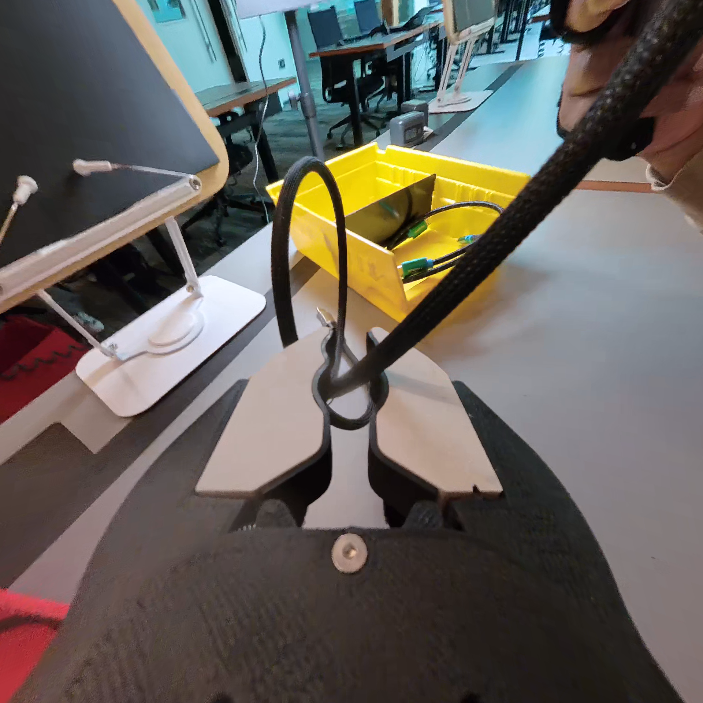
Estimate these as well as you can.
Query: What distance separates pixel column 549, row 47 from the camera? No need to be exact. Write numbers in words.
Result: two hundred six centimetres
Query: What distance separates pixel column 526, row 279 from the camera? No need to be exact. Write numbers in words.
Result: thirty-eight centimetres
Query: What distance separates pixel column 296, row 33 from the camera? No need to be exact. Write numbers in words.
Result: fifty-four centimetres
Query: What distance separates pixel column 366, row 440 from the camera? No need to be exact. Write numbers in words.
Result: twenty-seven centimetres
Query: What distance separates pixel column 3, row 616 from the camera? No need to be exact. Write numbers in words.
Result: twenty-two centimetres
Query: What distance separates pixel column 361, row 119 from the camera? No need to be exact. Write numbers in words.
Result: three hundred seventeen centimetres
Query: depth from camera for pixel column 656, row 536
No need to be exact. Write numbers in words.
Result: twenty centimetres
